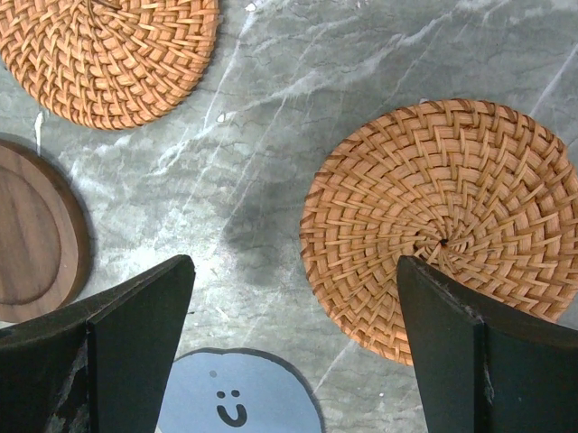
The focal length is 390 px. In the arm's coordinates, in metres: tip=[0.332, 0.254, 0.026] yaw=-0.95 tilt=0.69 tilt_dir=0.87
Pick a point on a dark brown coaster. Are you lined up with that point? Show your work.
Dark brown coaster: at (3, 227)
Spot straight below the gripper: (299, 257)
Error right in the image: about -0.141 m
Error up in the image: about 0.006 m
Image right, in the arm's axes = (cos(yaw), sin(yaw)) = (cos(-0.95), sin(-0.95)) = (0.582, -0.813)
Image up, in the arm's axes = (-sin(yaw), cos(yaw)) = (0.813, 0.582)
Move = error right * image right + error up * image up = -0.141 * (0.582, -0.813) + 0.006 * (0.813, 0.582) = (-0.077, 0.118) m
Goal = tip + move = (0.332, 0.254) + (-0.077, 0.118) = (0.255, 0.372) m
Distance to move = sqrt((-0.077)^2 + 0.118^2) = 0.141 m
Lined up (within 0.02 m)? 0.141 >= 0.02, so no
